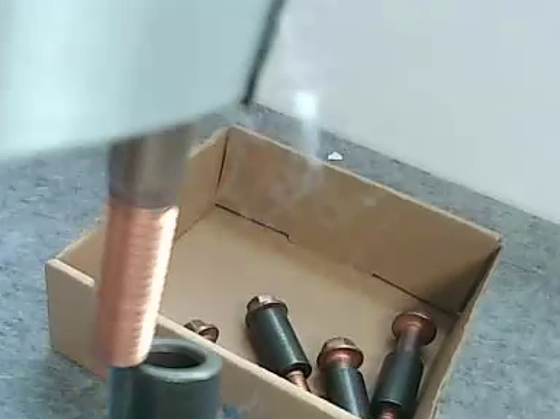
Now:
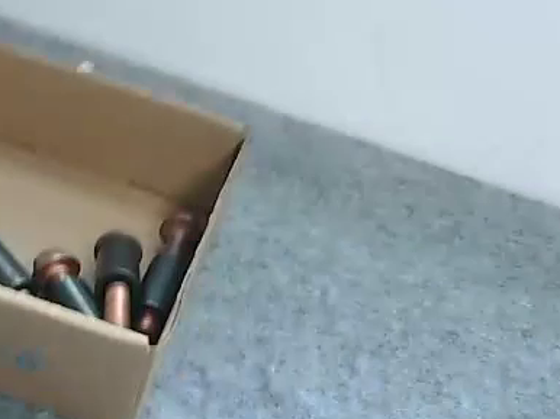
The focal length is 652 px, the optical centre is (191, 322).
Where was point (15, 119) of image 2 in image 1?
[275, 209]
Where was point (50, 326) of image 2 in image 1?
[315, 418]
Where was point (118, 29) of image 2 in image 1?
[368, 123]
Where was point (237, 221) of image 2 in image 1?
[476, 322]
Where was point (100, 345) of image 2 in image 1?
out of view
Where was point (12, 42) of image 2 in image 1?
[269, 131]
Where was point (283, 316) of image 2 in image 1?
out of view
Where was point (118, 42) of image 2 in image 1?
[366, 135]
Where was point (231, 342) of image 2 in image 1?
out of view
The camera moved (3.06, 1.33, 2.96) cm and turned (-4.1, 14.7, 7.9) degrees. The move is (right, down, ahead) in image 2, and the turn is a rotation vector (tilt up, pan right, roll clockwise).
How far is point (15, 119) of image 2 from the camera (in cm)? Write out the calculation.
Same point in image 1: (275, 209)
Lens distortion: small
Without the rotation = (275, 209) rotated by (4.1, -14.7, -7.9) degrees = (87, 161)
Parallax in x = 87 - 15 = 72 px
Pixels from centre = 87 - 191 = -104 px
Depth = (focal length · move right - pixels from centre · move ahead) / parallax = (652 · 3.06 - (-104) · 2.96) / 72 = (1995.12 - (-307.84)) / 72 = 2302.96 / 72 = 32.0 cm
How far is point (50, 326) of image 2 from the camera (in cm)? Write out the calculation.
Same point in image 1: (315, 418)
Lens distortion: small
Without the rotation = (315, 418) rotated by (4.1, -14.7, -7.9) degrees = (155, 363)
Parallax in x = 155 - 50 = 105 px
Pixels from centre = 155 - 191 = -36 px
Depth = (focal length · move right - pixels from centre · move ahead) / parallax = (652 · 3.06 - (-36) · 2.96) / 105 = (1995.12 - (-106.56)) / 105 = 2101.68 / 105 = 20.0 cm
